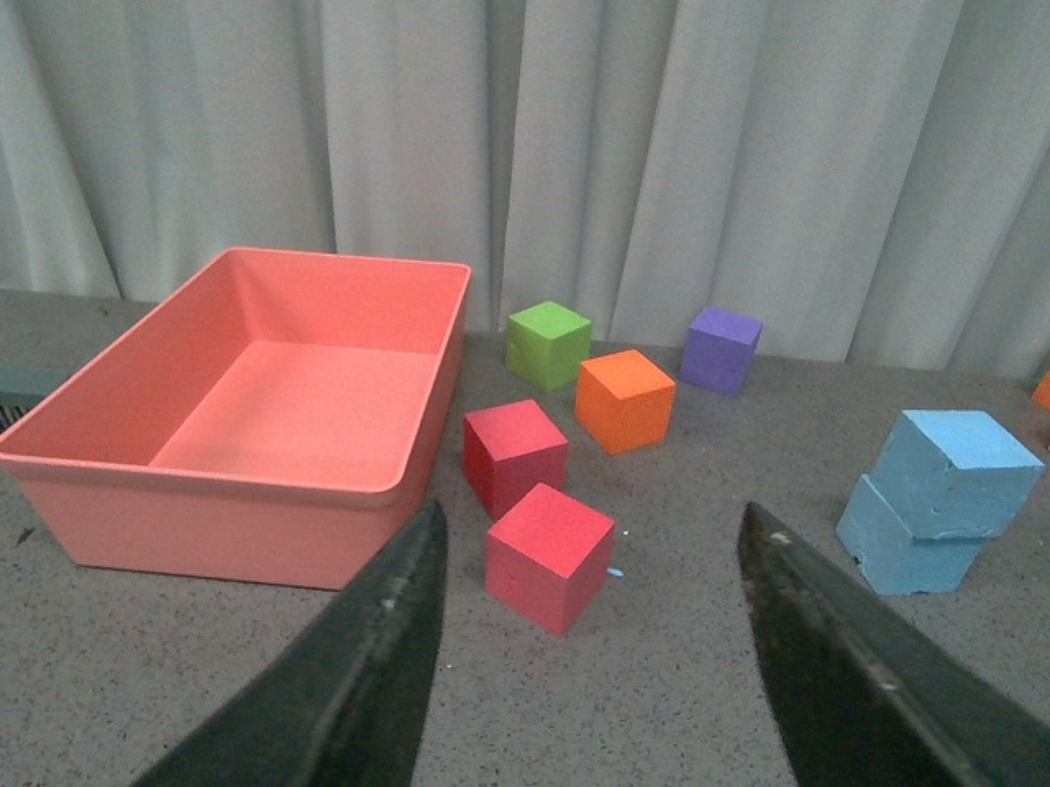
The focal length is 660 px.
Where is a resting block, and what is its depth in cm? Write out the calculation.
Position in the image: (548, 336)
Edges: (525, 379), (564, 307)
Size in pixels = sqrt((564 - 525)^2 + (379 - 307)^2) = 82 px
Actual size: about 8.3 cm
Distance = focal length * actual size / size in pixels = 660 * 8.3 / 82 = 66.8 cm
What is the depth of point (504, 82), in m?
0.625
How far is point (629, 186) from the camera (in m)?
0.674
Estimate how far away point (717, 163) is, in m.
0.626
